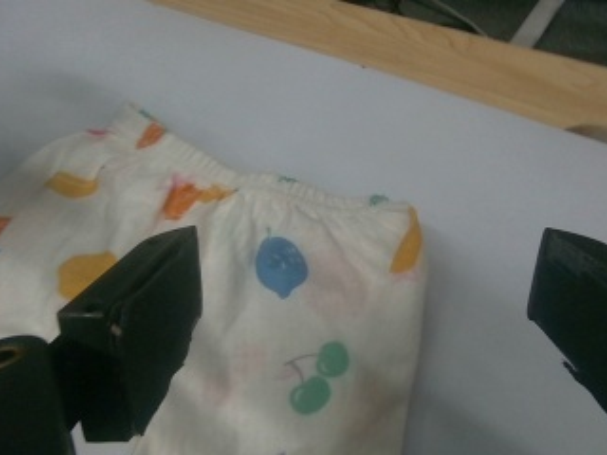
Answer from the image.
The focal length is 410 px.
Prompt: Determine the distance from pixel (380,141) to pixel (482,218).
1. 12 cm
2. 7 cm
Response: 2

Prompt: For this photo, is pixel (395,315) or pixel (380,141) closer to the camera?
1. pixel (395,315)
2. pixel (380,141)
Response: 1

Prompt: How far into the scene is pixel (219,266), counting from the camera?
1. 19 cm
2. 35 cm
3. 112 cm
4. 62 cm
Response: 1

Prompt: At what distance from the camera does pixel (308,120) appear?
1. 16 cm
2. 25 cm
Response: 2

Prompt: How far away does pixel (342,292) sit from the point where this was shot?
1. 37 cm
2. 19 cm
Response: 2

